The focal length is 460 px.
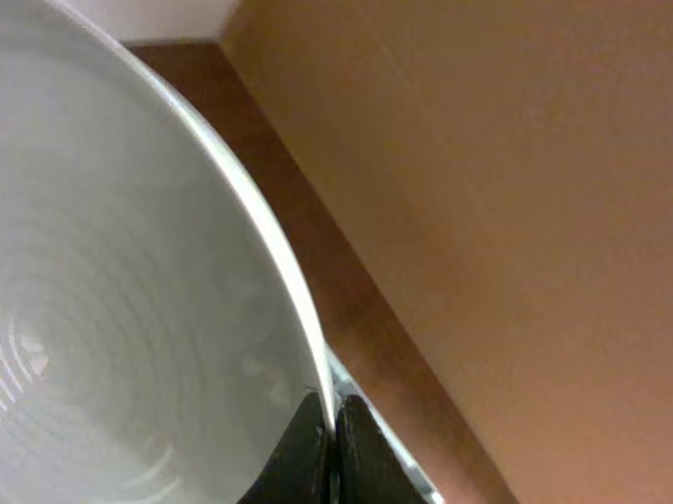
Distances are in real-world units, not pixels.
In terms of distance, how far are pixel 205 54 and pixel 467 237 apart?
42.0 cm

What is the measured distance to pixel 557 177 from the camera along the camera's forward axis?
44.8cm

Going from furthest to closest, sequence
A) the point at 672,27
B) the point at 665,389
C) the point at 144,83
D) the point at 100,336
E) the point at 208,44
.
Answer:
1. the point at 208,44
2. the point at 665,389
3. the point at 672,27
4. the point at 100,336
5. the point at 144,83

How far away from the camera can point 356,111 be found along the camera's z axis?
0.55 meters

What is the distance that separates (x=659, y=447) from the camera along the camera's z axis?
0.48m

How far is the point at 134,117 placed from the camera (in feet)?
0.42

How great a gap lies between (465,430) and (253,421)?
525mm

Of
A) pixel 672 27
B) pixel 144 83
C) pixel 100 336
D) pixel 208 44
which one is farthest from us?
pixel 208 44

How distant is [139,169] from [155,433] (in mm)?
87

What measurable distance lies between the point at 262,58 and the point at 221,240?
537mm

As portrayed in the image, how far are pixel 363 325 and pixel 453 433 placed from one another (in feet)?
0.60

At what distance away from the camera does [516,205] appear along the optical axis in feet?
1.57

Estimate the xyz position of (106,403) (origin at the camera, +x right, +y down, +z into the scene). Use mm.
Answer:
(-77, 51, 151)

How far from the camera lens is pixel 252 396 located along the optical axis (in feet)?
0.47

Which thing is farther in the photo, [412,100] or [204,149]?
[412,100]

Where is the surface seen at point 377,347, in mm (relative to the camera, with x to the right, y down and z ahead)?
(50, 118, 563)

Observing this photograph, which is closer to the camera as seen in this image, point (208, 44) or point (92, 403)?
point (92, 403)

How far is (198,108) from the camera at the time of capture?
0.56m

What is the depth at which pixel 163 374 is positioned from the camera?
0.15 meters

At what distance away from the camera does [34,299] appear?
147 millimetres

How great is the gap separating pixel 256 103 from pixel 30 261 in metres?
0.52

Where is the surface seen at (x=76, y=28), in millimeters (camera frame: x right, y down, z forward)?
(-71, -61, 123)

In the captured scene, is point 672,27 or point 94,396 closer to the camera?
point 94,396
